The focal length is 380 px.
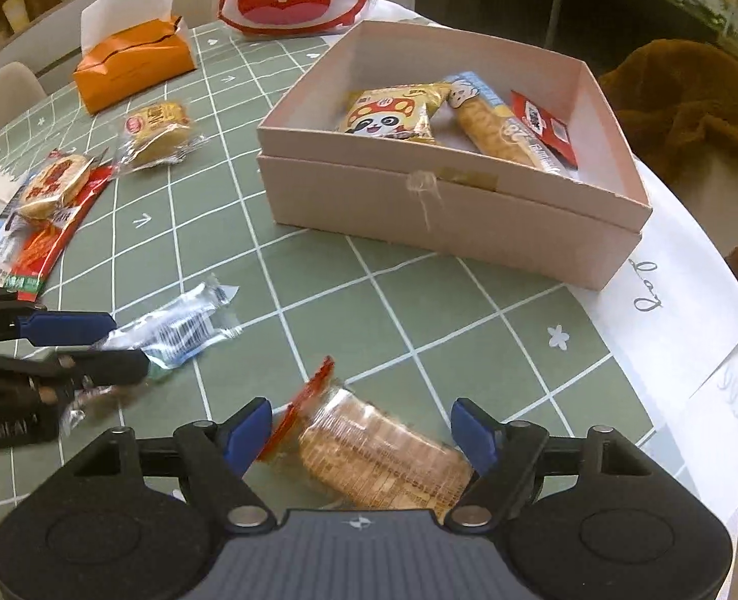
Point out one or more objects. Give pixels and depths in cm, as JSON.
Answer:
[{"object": "cracker pack", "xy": [375, 454], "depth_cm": 11.4}, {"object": "rabbit-face bag", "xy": [294, 2], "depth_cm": 36.2}, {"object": "pink box", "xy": [457, 215], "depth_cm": 17.8}, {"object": "orange tissue box", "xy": [132, 68], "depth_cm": 32.7}, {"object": "round cake pack", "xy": [159, 126], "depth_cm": 24.3}]

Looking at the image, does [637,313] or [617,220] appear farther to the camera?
[637,313]

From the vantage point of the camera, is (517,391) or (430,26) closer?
(517,391)

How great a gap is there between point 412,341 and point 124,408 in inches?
5.92

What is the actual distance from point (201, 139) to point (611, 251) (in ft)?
1.008

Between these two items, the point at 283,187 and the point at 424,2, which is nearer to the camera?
the point at 283,187

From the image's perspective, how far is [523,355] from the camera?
171mm

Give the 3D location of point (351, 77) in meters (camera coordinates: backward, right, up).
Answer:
(-0.272, -0.013, 0.182)

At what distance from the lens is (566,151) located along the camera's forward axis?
0.818 feet

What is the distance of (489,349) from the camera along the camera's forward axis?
174mm

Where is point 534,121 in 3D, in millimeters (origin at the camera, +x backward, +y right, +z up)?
(-251, 128, 139)

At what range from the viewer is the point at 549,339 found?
0.176 m

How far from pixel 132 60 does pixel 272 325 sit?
16.03 inches

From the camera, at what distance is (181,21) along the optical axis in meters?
0.348

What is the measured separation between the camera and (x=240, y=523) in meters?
0.053

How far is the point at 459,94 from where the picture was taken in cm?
24.8

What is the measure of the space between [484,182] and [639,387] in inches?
5.27

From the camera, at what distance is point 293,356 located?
0.570 ft
